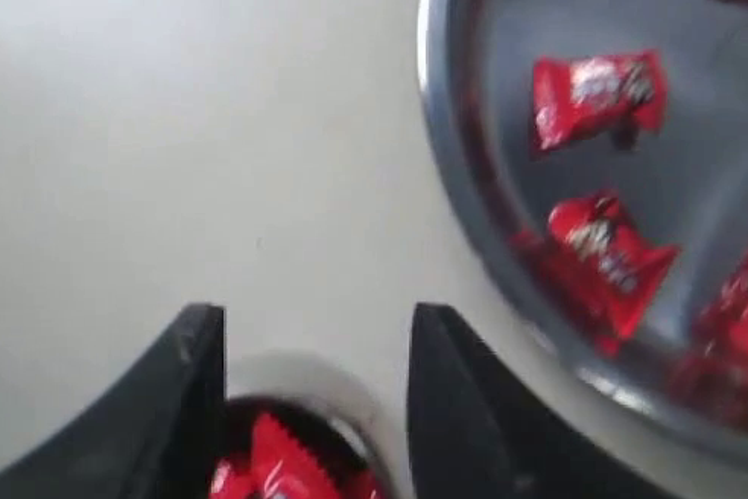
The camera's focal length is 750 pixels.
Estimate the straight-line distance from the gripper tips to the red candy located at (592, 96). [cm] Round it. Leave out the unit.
15

